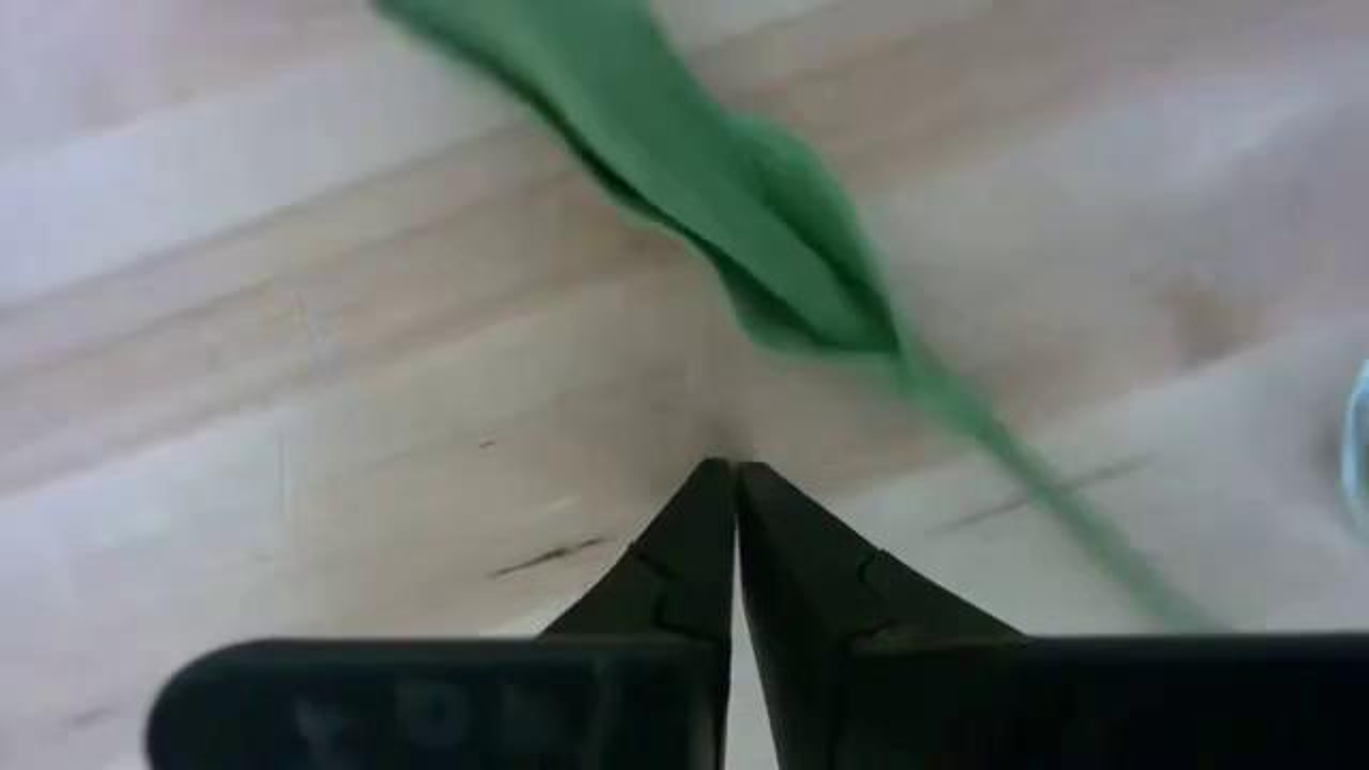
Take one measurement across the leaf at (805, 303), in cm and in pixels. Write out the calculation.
Real size ≈ 2.1 cm
Endpoints: (769, 345), (864, 236)
Apparent size = √((864 - 769)² + (345 - 236)²) = 145 px
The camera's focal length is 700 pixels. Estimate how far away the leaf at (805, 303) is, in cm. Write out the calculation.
Distance = focal length · real size / apparent size = 700 · 2.1 / 145 = 10.1 cm
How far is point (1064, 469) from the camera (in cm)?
10.9
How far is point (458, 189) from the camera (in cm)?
9.7
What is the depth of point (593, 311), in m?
0.100
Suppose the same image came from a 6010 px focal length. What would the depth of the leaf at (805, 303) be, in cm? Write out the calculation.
Distance = focal length · real size / apparent size = 6010 · 2.1 / 145 = 87.0 cm
